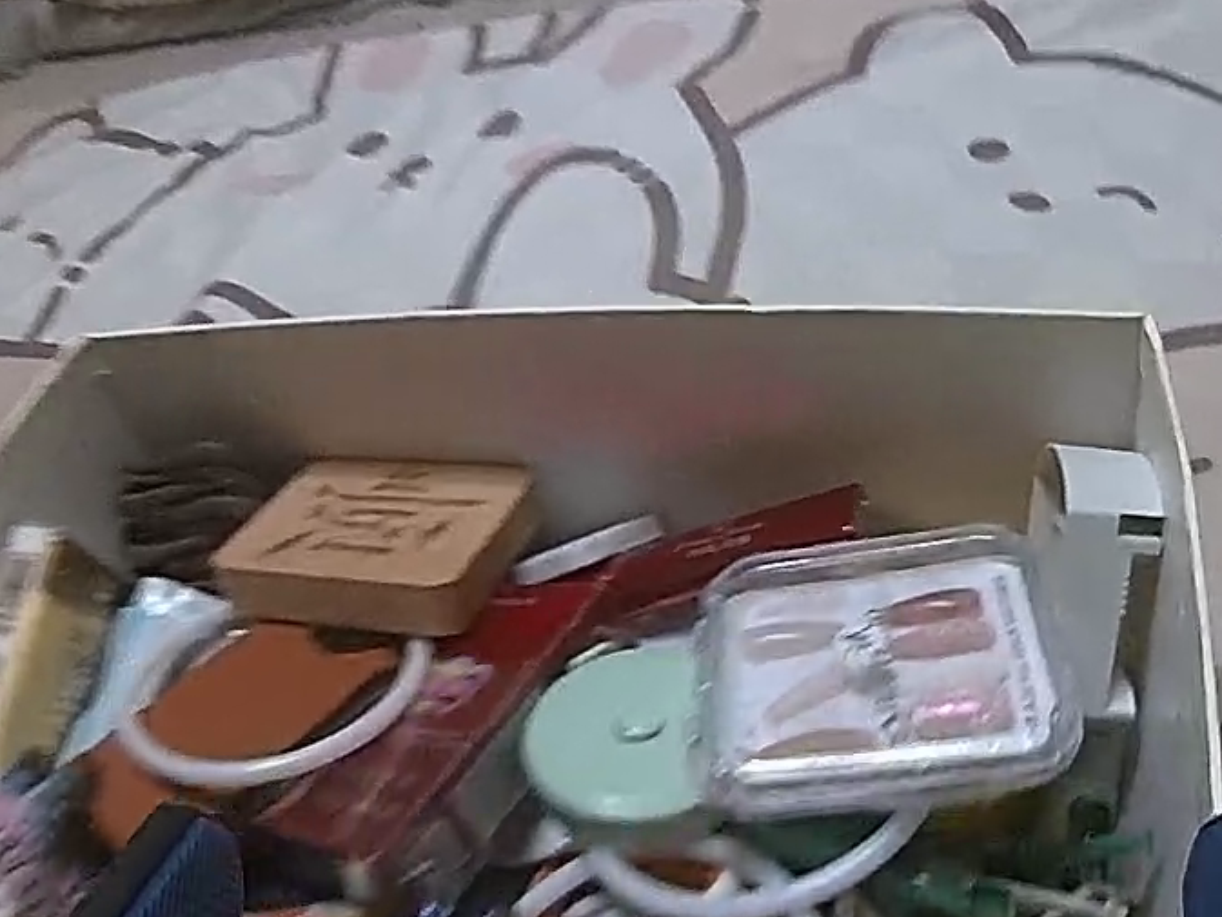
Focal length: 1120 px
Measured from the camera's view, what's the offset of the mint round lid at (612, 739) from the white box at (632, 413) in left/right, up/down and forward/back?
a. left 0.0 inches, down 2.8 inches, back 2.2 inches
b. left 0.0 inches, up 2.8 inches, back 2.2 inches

a. left 0.0 inches, down 2.8 inches, back 2.2 inches

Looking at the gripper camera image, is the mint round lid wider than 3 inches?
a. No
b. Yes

a. No

